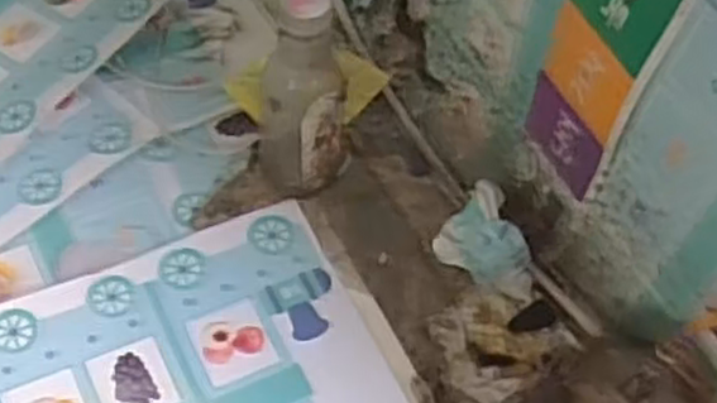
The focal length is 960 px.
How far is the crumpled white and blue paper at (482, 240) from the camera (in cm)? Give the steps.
Edges: (432, 239), (531, 297)
Real size ≈ 9.5 cm
Apparent size = √((531 − 432)² + (297 − 239)²) = 115 px
Distance from the camera = focal length × real size ÷ apparent size = 960 × 9.5 ÷ 115 = 79.3 cm
